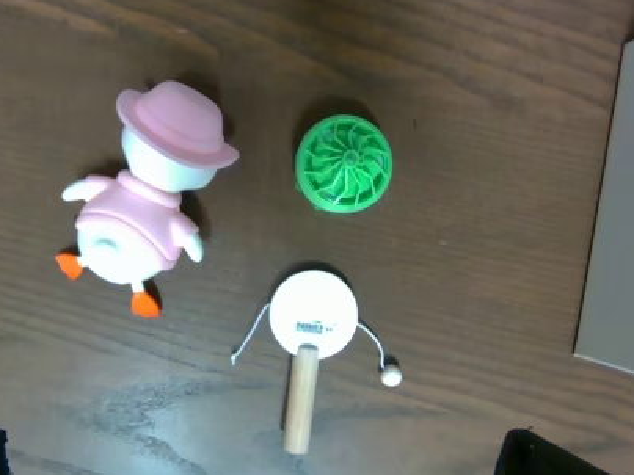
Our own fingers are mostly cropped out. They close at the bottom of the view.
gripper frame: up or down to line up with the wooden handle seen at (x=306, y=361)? Down.
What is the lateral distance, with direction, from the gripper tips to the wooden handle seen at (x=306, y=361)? 3.4 cm to the right.
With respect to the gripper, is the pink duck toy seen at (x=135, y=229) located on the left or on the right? Left.
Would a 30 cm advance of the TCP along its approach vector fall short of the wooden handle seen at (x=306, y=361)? No.
